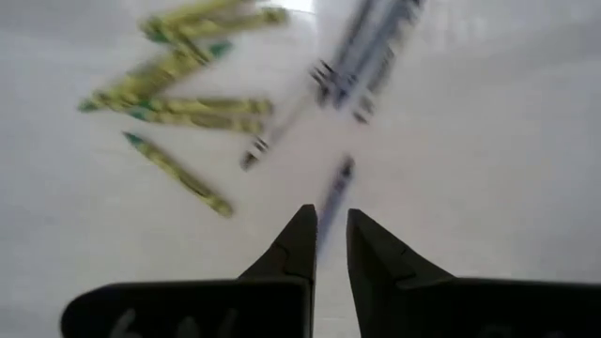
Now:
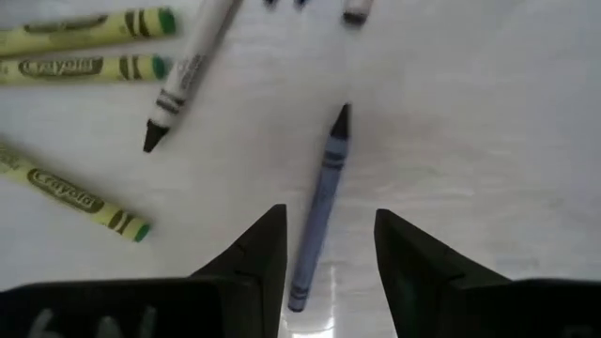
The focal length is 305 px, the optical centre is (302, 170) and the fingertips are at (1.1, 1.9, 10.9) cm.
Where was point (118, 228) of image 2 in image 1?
[216, 209]
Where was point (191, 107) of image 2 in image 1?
[272, 150]
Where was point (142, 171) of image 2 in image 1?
[237, 179]
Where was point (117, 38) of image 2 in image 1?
[243, 111]
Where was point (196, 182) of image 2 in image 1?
[265, 189]
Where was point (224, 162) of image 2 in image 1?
[283, 181]
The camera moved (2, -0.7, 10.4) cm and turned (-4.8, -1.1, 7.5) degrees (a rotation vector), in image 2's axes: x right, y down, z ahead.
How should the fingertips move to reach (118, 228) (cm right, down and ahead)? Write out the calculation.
Match in image 1: (216, 209)
Lens distortion: small
Without the rotation = (216, 209) rotated by (4.8, 1.1, -7.5) degrees = (227, 194)
Shift in x = 227 - 118 = 109 px
Pixels from centre = 227 - 302 = -75 px
Depth = (focal length * move right - pixels from centre * move ahead) / shift = (305 * 2 - (-75) * 10.4) / 109 = (610 - (-780)) / 109 = 1390 / 109 = 12.8 cm
Right of the camera = (x - centre x) * depth / focal length = (118 - 302) * 12.8 / 305 = -7.7 cm
Down from the camera = (y - centre y) * depth / focal length = (228 - 170) * 12.8 / 305 = 2.4 cm
Offset = (right, down, depth) - fingertips = (-7.7, 2.4, 12.8) - (1.1, 1.9, 10.9) = (-8.8, 0.5, 1.9) cm
Would closing now pinch that exact spot? no
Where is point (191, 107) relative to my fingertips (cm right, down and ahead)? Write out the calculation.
Match in image 1: (272, 150)
Lens distortion: small
Without the rotation = (272, 150) rotated by (4.8, 1.1, -7.5) degrees = (274, 128)
Shift in x = 274 - 191 = 83 px
Pixels from centre = 274 - 302 = -28 px
Depth = (focal length * move right - pixels from centre * move ahead) / shift = (305 * 2 - (-28) * 10.4) / 83 = (610 - (-291.2)) / 83 = 901.2 / 83 = 10.9 cm
Right of the camera = (x - centre x) * depth / focal length = (191 - 302) * 10.9 / 305 = -4.0 cm
Down from the camera = (y - centre y) * depth / focal length = (107 - 170) * 10.9 / 305 = -2.3 cm
Offset = (right, down, depth) - fingertips = (-4.0, -2.3, 10.9) - (1.1, 1.9, 10.9) = (-5.1, -4.2, 0.0) cm
Would closing now pinch that exact spot? no
